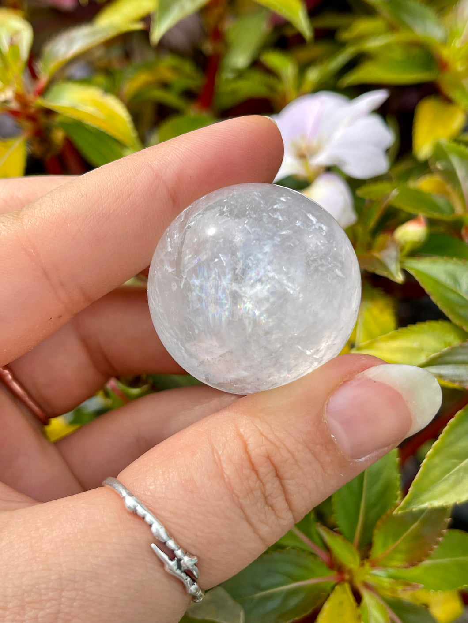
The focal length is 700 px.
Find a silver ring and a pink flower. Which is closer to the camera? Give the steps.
Silver ring: pixel (177, 557), depth: about 10.6 cm
Pink flower: pixel (334, 145), depth: about 15.6 cm
Compare the depths: 10.6 < 15.6
Closer to the camera: silver ring
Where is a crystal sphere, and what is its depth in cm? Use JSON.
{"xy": [253, 288], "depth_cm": 10.3}
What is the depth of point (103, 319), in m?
0.151
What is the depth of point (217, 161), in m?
0.140
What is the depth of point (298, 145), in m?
0.168
